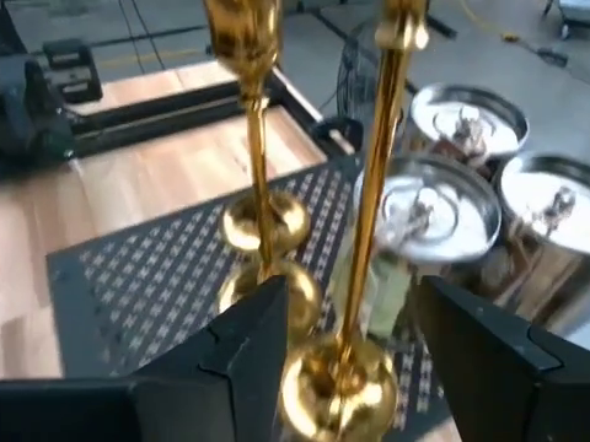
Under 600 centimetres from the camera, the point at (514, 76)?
yes

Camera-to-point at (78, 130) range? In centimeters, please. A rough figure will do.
I'd say 57 centimetres.

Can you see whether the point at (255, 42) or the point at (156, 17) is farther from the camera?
Farther: the point at (156, 17)

